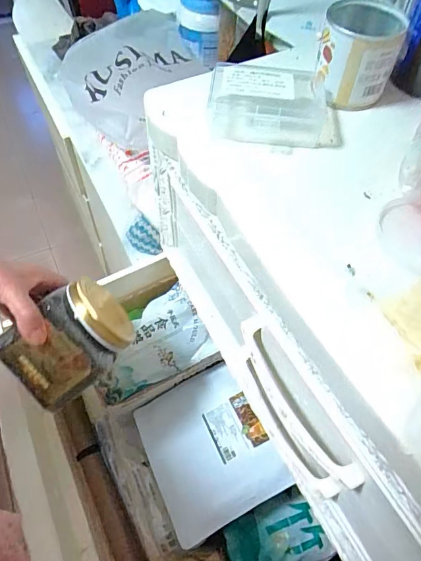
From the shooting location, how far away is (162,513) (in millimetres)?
560

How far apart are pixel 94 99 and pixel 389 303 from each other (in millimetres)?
777

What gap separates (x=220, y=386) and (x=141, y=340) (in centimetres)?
12.2

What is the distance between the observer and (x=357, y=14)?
0.363 meters

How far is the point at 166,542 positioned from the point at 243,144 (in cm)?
50.5

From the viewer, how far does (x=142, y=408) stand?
0.554 metres

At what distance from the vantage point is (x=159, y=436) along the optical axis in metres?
0.513

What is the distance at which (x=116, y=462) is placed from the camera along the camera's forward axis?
0.589 meters

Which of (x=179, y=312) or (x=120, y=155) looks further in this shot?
(x=120, y=155)

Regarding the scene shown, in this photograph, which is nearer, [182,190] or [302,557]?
[182,190]

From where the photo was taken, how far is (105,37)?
0.868 metres

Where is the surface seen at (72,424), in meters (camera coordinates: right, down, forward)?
(-0.197, 0.204, 0.584)

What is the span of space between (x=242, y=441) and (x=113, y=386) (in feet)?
0.579

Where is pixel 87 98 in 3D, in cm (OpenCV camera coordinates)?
(-25.2, -37.5, 83.8)

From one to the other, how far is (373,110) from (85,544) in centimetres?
57.5

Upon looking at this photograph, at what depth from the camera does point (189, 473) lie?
485 mm

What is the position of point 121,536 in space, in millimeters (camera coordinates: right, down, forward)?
(-115, 331, 535)

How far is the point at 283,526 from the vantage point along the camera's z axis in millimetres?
498

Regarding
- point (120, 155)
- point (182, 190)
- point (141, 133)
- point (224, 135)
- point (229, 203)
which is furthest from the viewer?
point (120, 155)

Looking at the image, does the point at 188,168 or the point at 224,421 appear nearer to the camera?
the point at 188,168

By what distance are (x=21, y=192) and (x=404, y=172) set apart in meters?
1.693

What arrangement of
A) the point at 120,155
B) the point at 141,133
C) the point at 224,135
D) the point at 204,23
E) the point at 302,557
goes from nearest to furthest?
the point at 224,135, the point at 302,557, the point at 141,133, the point at 120,155, the point at 204,23

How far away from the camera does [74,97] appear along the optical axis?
86.7 cm
